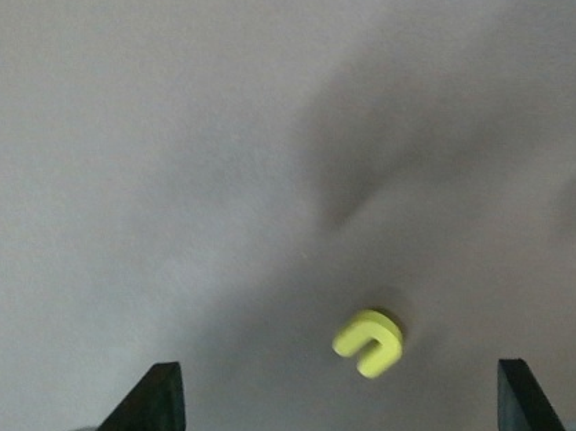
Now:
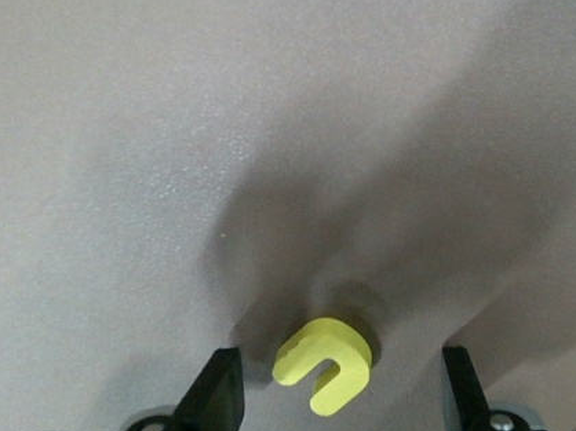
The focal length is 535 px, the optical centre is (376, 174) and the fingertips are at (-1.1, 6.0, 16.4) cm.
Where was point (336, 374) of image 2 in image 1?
[378, 348]
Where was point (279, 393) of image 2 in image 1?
[334, 361]
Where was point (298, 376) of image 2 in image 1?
[350, 349]
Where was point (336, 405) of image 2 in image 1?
[378, 371]
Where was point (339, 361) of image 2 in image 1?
[380, 340]
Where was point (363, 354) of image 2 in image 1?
[396, 337]
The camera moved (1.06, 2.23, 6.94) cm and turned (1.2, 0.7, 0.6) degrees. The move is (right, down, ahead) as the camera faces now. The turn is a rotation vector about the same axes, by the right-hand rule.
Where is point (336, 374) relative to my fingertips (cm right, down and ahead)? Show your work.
In image 1: (378, 348)
Lens distortion: small
Without the rotation = (378, 348) rotated by (-1.2, -0.7, -0.6) degrees = (373, 360)
Disparity in x = 373 - 336 = 37 px
Pixels from centre = 373 - 376 = -3 px
Depth = (focal length * move right - pixels from centre * move ahead) / disparity = (535 * 1.06 - (-3) * 6.94) / 37 = (567.1 - (-20.82)) / 37 = 587.92 / 37 = 15.9 cm
Right of the camera = (x - centre x) * depth / focal length = (336 - 376) * 15.9 / 535 = -1.2 cm
Down from the camera = (y - centre y) * depth / focal length = (374 - 174) * 15.9 / 535 = 5.9 cm
From the fingertips = (right, down, depth) - fingertips = (-1.2, 5.9, 15.9) - (-1.1, 6.0, 16.4) = (-0.1, -0.1, -0.5) cm
Is that point where the fingertips would close? yes
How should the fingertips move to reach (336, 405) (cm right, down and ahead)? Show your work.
In image 1: (378, 371)
Lens distortion: small
Without the rotation = (378, 371) rotated by (-1.2, -0.7, -0.6) degrees = (374, 384)
Disparity in x = 374 - 336 = 38 px
Pixels from centre = 374 - 376 = -2 px
Depth = (focal length * move right - pixels from centre * move ahead) / disparity = (535 * 1.06 - (-2) * 6.94) / 38 = (567.1 - (-13.88)) / 38 = 580.98 / 38 = 15.3 cm
Right of the camera = (x - centre x) * depth / focal length = (336 - 376) * 15.3 / 535 = -1.1 cm
Down from the camera = (y - centre y) * depth / focal length = (405 - 174) * 15.3 / 535 = 6.6 cm
From the fingertips = (right, down, depth) - fingertips = (-1.1, 6.6, 15.3) - (-1.1, 6.0, 16.4) = (0.0, 0.6, -1.1) cm
Is that point where the fingertips would close? yes
